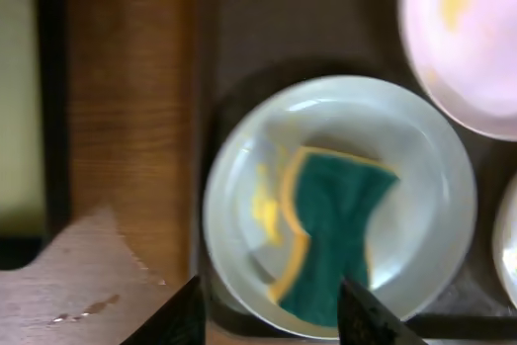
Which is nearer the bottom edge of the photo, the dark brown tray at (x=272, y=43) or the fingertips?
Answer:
the fingertips
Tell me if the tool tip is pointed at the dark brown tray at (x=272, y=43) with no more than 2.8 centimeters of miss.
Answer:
nope
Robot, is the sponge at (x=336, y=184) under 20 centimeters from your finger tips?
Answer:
yep
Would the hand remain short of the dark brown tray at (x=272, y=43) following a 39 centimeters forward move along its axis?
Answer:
nope
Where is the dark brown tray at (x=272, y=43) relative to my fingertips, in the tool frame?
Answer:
0.1 centimeters to the left, then 5.9 centimeters up, then 16.7 centimeters forward
